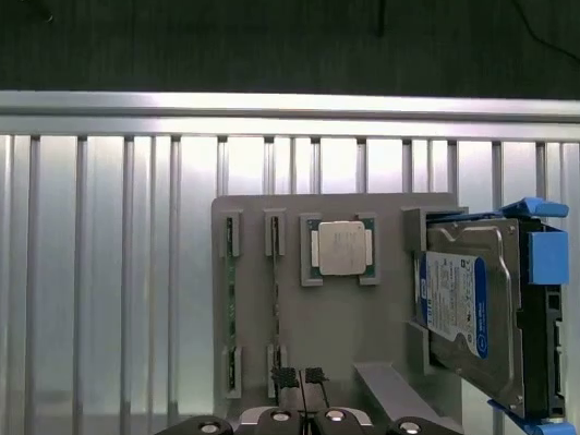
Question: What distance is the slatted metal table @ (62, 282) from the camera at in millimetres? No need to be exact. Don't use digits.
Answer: Three hundred fifty millimetres

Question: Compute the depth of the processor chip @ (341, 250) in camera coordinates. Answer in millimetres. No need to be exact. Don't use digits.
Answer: Three hundred forty-five millimetres

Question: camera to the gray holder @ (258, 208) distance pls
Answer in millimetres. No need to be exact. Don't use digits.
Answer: Three hundred fifty-seven millimetres

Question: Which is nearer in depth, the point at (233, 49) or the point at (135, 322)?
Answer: The point at (135, 322)

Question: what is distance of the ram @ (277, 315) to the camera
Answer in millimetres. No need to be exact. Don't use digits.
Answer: Three hundred forty-nine millimetres

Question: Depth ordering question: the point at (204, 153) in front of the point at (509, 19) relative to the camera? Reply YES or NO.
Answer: YES

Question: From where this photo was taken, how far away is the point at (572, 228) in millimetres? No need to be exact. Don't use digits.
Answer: Three hundred eighty-one millimetres

